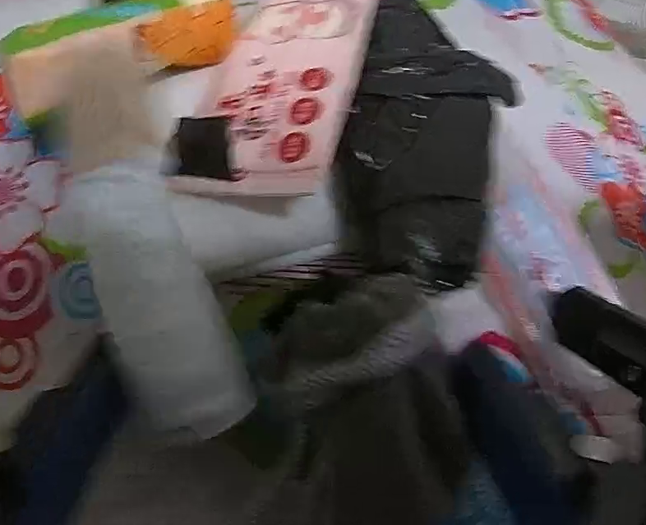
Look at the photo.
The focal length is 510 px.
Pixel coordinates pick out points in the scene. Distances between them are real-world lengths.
pixel x=278, y=157 to pixel x=439, y=188 straight line = 43 mm
pixel x=381, y=24 to pixel x=396, y=236 straight line = 67 mm
pixel x=179, y=142 to pixel x=391, y=300 straight line = 67 mm
